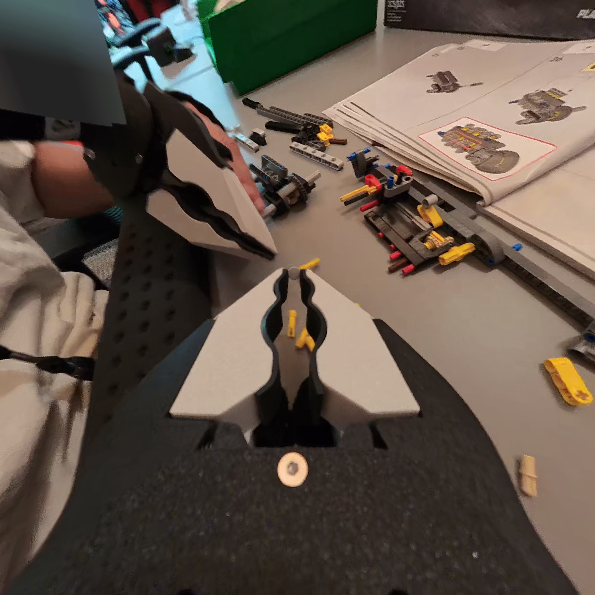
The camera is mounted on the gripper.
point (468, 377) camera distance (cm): 14
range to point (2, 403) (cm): 18
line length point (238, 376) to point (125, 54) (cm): 126
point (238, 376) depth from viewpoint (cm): 7
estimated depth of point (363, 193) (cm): 23
